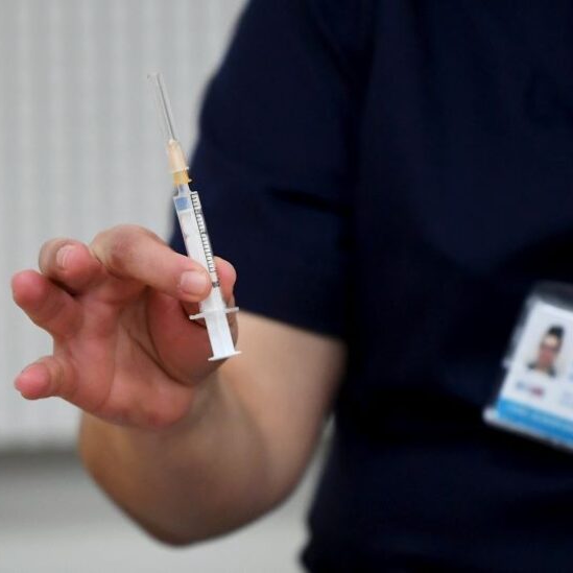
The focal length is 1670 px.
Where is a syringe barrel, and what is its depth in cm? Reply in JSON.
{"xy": [195, 231], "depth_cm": 65.5}
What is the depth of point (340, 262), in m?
0.862
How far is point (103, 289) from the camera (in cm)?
66.0
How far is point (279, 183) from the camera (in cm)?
86.4
